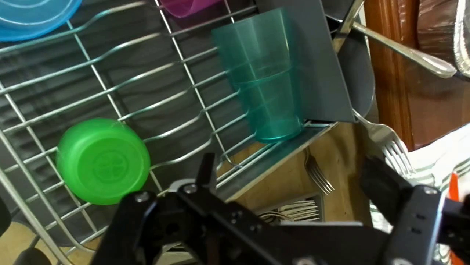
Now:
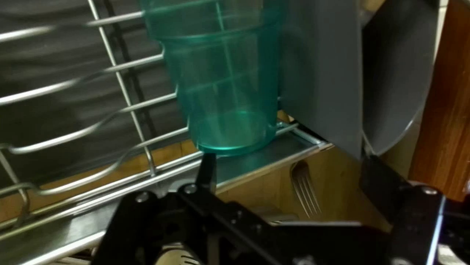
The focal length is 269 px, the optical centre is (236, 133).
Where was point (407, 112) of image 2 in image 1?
[368, 94]
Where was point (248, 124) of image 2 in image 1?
[291, 120]
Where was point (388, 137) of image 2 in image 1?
[363, 108]
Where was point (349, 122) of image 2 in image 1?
[342, 105]
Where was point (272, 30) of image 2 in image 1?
[293, 69]
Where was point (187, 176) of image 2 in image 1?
[262, 160]
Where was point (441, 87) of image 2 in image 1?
[380, 80]
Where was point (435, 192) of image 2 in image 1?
on the gripper
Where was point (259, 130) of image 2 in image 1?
[296, 123]
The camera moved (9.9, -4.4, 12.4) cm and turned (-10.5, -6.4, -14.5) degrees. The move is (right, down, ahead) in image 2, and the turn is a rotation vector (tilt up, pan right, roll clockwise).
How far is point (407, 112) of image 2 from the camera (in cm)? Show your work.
Match in image 1: (368, 94)
Lens distortion: small
With the camera's turn undone = (368, 94) rotated by (10.5, 6.4, 14.5) degrees = (426, 80)
Disparity in y = 80 - 112 = -32 px
Pixels from centre = 80 - 133 = -53 px
Depth = (focal length · move down - pixels from centre · move ahead) / disparity = (269 · (-4.4) - (-53) · 12.4) / (-32) = (-1183.6 - (-657.2)) / (-32) = -526.4 / (-32) = 16.4 cm
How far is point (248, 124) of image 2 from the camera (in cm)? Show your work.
Match in image 1: (291, 120)
Lens distortion: small
With the camera's turn undone = (291, 120) rotated by (10.5, 6.4, 14.5) degrees = (333, 88)
Disparity in x = 333 - 248 = 85 px
Pixels from centre = 333 - 236 = 97 px
Depth = (focal length · move right - pixels from centre · move ahead) / disparity = (269 · 9.9 - 97 · 12.4) / 85 = (2663.1 - 1202.8) / 85 = 1460.3 / 85 = 17.2 cm
